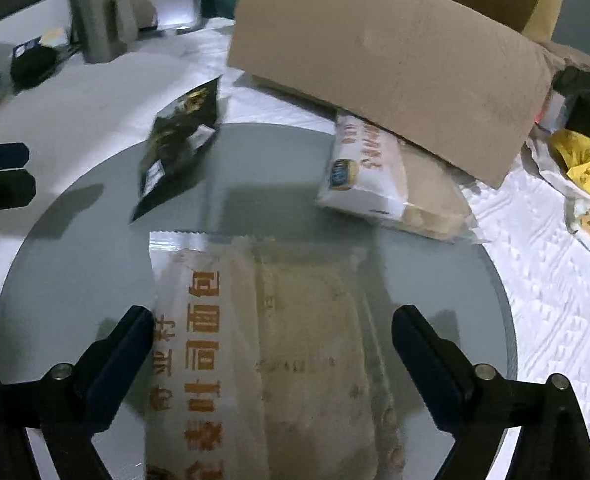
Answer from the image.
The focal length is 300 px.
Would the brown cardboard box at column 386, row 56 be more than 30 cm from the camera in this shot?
nope

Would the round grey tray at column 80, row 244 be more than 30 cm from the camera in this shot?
nope

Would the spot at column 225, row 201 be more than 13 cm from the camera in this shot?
yep

